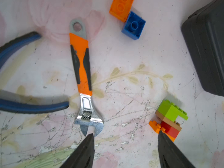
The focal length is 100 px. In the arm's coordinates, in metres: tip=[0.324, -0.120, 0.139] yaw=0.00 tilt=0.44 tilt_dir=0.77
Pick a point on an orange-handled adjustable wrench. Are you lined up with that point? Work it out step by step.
Orange-handled adjustable wrench: pixel (83, 81)
Where the gripper would land: (107, 97)
Error right in the picture: about -0.041 m
Error up in the picture: about 0.036 m
Picture right, in the arm's axes = (cos(yaw), sin(yaw)) = (cos(0.00), sin(0.00)) = (1.000, 0.000)
Picture up, in the arm's axes = (-sin(yaw), cos(yaw)) = (0.000, 1.000)
Move = error right * picture right + error up * picture up = -0.041 * (1.000, 0.000) + 0.036 * (0.000, 1.000) = (-0.041, 0.036) m
New position = tip + move = (0.324, -0.120) + (-0.041, 0.036) = (0.283, -0.084) m
Distance to move = sqrt((-0.041)^2 + 0.036^2) = 0.055 m
Lined up (within 0.02 m)? 0.055 >= 0.02, so no
